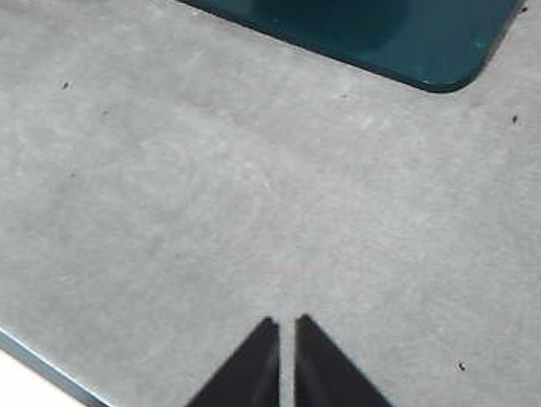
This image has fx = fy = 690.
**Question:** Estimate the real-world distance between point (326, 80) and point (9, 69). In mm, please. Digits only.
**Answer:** 231

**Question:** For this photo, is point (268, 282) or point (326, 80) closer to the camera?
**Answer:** point (268, 282)

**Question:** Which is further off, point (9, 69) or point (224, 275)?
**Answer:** point (9, 69)

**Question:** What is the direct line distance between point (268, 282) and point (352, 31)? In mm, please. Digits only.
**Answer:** 179

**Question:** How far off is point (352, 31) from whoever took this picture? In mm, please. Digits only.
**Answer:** 447

